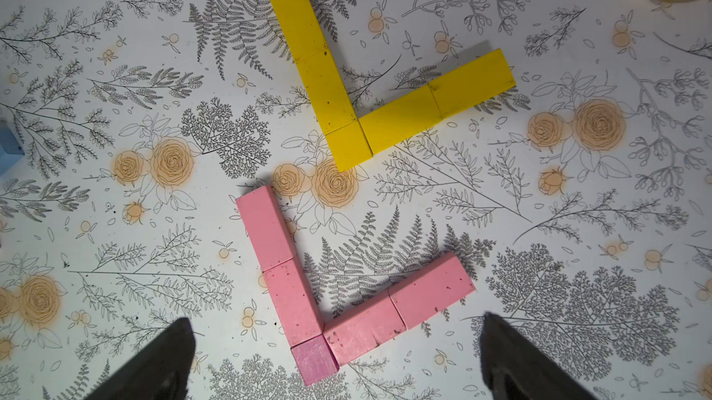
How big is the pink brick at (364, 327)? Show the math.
Actual span ≈ 6.0 cm
Endpoints: (330, 346), (396, 310)
Span in the image = sqrt((396 - 330)^2 + (346 - 310)^2) = 75 px
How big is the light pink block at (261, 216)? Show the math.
Actual span ≈ 6.0 cm
Endpoints: (252, 191), (280, 263)
Span in the image = sqrt((280 - 252)^2 + (263 - 191)^2) = 77 px
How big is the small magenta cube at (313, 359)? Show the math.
Actual span ≈ 3.0 cm
Endpoints: (298, 367), (331, 352)
Span in the image = sqrt((331 - 298)^2 + (367 - 352)^2) = 36 px
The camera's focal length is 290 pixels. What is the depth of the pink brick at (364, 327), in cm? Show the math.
Depth = focal length * actual span / span in the image = 290 * 6.0 / 75 = 23.2 cm
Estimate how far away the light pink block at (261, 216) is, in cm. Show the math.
Depth = focal length * actual span / span in the image = 290 * 6.0 / 77 = 22.6 cm
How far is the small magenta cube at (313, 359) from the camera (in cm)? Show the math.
Depth = focal length * actual span / span in the image = 290 * 3.0 / 36 = 24.2 cm
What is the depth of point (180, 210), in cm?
26.2
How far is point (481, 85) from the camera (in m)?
0.23
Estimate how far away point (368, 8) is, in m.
0.25
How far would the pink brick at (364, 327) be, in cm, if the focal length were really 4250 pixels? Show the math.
Depth = focal length * actual span / span in the image = 4250 * 6.0 / 75 = 340.0 cm
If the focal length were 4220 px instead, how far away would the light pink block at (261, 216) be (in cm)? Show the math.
Depth = focal length * actual span / span in the image = 4220 * 6.0 / 77 = 328.8 cm
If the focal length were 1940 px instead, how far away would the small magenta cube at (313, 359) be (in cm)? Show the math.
Depth = focal length * actual span / span in the image = 1940 * 3.0 / 36 = 161.7 cm
